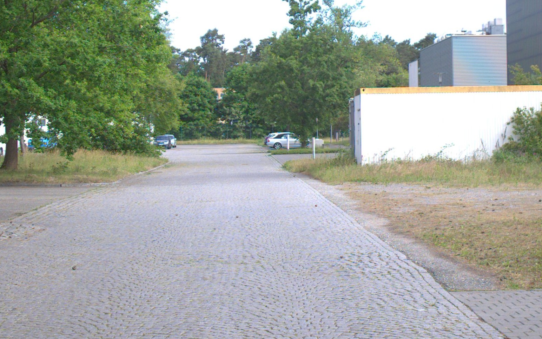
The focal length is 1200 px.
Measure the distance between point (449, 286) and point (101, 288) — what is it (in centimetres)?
341

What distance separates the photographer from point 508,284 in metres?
12.0

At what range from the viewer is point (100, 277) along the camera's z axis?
12.8m

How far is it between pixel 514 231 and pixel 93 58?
829 inches

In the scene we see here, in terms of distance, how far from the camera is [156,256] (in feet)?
48.6

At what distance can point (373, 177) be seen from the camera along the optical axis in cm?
3495

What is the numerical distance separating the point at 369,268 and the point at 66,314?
13.0 feet

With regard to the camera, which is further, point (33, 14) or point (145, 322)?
point (33, 14)

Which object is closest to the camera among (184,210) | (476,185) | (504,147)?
(184,210)

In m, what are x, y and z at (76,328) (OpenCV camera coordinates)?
(-1.52, 1.23, 9.40)

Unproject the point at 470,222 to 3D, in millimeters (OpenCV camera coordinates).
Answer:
(3156, 838, 19103)

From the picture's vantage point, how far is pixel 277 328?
30.6ft

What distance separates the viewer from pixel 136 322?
966cm

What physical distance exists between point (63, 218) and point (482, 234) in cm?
867

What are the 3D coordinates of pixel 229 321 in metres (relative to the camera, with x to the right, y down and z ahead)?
(-0.34, 1.22, 9.69)

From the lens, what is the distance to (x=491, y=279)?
12.2m

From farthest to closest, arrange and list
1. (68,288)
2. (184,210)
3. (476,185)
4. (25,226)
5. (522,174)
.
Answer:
(522,174), (476,185), (184,210), (25,226), (68,288)

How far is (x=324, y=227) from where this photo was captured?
62.4 feet

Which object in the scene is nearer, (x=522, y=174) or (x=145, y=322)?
(x=145, y=322)

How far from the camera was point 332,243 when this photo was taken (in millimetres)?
15870

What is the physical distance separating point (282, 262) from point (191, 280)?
2.04 meters

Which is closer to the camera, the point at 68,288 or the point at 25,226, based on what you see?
the point at 68,288

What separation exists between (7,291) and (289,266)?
331 centimetres
